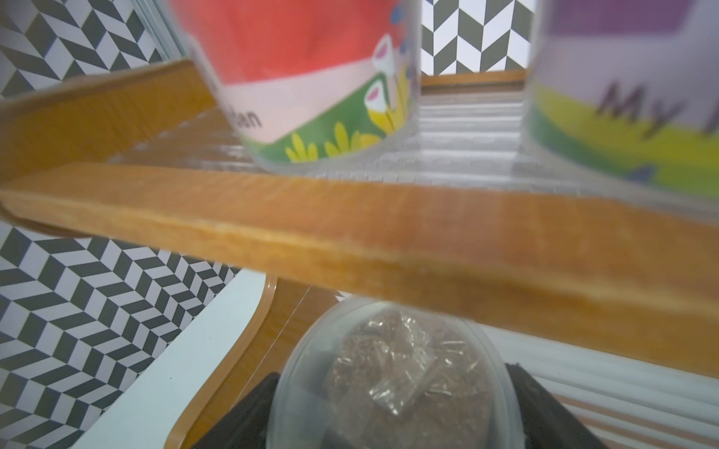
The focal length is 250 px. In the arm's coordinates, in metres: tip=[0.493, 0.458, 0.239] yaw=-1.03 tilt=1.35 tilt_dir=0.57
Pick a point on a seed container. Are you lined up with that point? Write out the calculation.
Seed container: at (393, 370)
Where the gripper would land if lowered straight down: (388, 378)
Error right in the picture ≈ 0.002 m
Error up in the picture ≈ -0.004 m
Picture right, in the arm's axes = (cos(yaw), sin(yaw)) = (cos(-1.03), sin(-1.03)) = (0.515, -0.857)
Picture up, in the arm's axes = (-sin(yaw), cos(yaw)) = (0.857, 0.515)
Move = error right * picture right + error up * picture up = 0.002 * (0.515, -0.857) + (-0.004) * (0.857, 0.515) = (-0.002, -0.004) m
Goal = tip + move = (0.493, 0.458) + (-0.002, -0.004) = (0.491, 0.454) m
Distance to move = sqrt((-0.002)^2 + (-0.004)^2) = 0.004 m
Lined up (within 0.02 m)? 0.004 < 0.02, so yes
